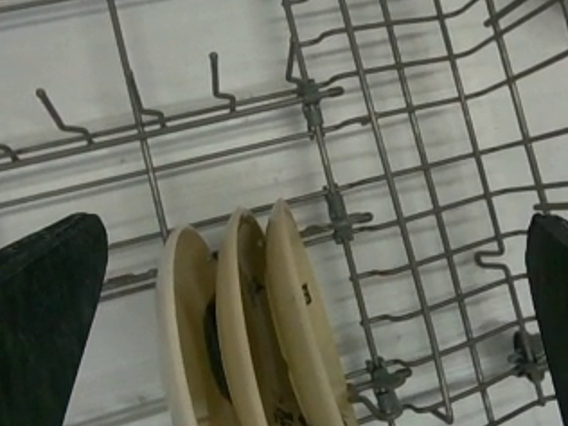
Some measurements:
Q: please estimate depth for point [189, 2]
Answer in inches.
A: 18.5
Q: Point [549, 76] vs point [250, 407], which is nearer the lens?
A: point [250, 407]
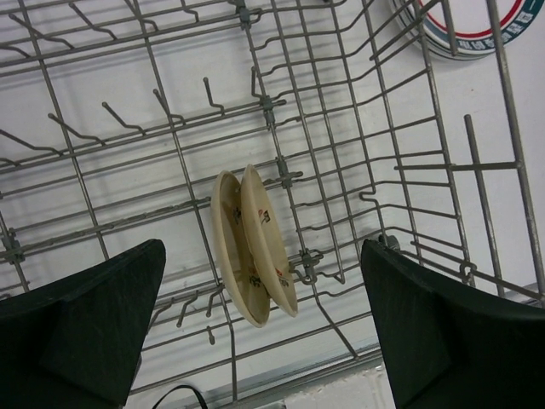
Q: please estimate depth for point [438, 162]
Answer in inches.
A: 17.8
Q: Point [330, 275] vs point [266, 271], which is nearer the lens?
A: point [266, 271]
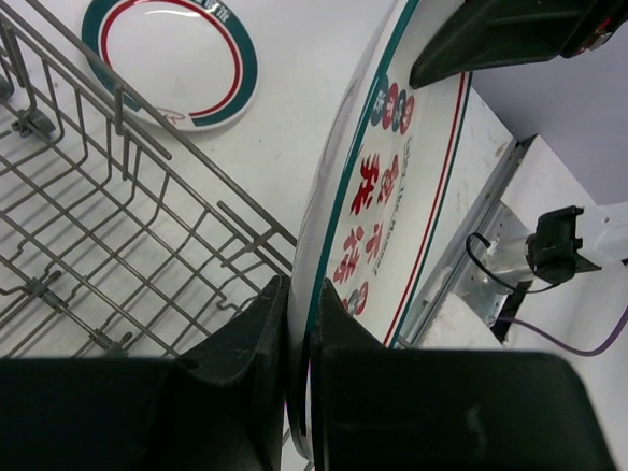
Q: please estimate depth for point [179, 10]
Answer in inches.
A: 19.8
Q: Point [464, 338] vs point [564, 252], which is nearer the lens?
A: point [564, 252]
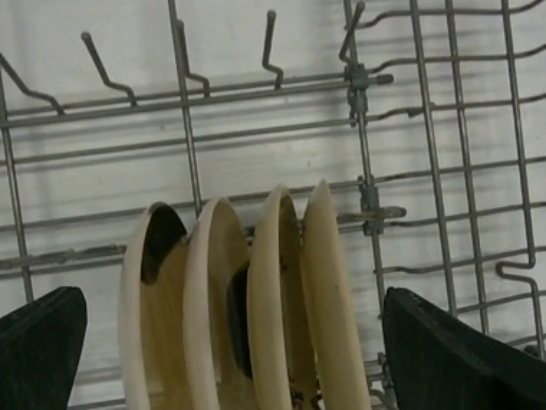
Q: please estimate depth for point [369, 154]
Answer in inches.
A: 15.1
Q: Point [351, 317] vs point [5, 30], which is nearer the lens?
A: point [351, 317]
